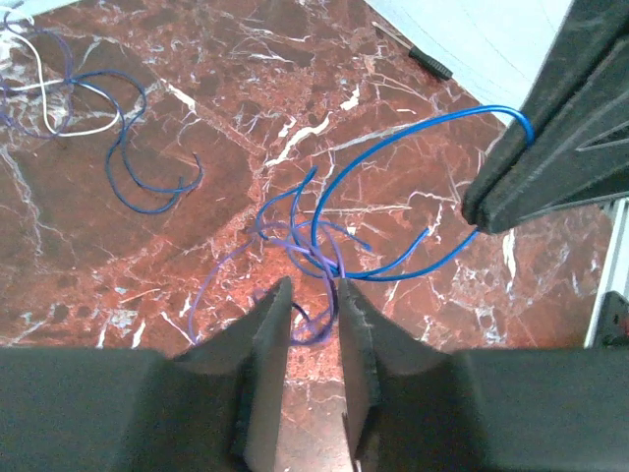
The depth of the point at 256,112 is 434 millimetres.
The depth of the point at 156,28 is 433 millimetres.
The depth of the point at 539,344 is 444 millimetres.
